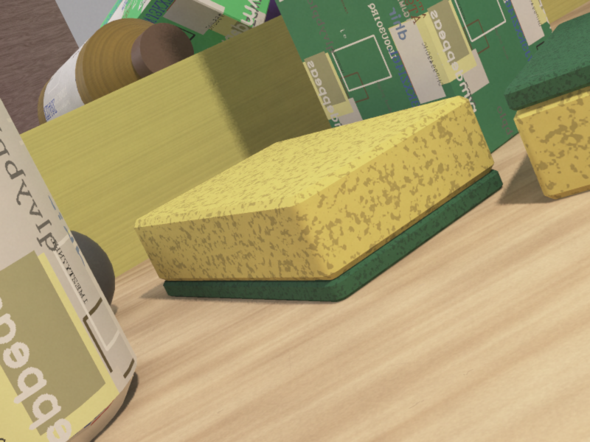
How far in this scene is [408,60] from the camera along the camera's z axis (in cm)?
30.4

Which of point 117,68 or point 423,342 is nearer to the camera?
point 423,342

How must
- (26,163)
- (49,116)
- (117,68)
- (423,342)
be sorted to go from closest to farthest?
(423,342) → (26,163) → (117,68) → (49,116)

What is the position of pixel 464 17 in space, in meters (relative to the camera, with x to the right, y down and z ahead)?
(0.059, -0.071, 0.305)

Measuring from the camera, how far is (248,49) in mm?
442

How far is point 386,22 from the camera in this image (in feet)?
0.99

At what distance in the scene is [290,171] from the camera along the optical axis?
26.2 centimetres

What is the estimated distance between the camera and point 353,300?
0.23 m

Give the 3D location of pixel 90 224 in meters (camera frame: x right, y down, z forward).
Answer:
(-0.091, 0.001, 0.393)

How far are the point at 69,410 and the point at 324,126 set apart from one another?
286 millimetres

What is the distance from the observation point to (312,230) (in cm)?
22.4

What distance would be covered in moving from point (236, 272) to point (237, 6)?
0.30 meters

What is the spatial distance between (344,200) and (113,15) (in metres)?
0.47

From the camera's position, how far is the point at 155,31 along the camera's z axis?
45.3 cm

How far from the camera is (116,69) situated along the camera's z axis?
466 mm

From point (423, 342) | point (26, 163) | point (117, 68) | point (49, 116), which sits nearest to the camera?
point (423, 342)

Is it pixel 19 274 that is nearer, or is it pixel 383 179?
pixel 19 274

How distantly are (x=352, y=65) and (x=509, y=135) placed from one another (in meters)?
0.06

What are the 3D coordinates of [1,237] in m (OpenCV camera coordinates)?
(-0.066, 0.004, 0.199)

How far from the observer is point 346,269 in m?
0.23

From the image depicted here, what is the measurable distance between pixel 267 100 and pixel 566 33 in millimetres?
202

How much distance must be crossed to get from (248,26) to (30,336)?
0.36 meters
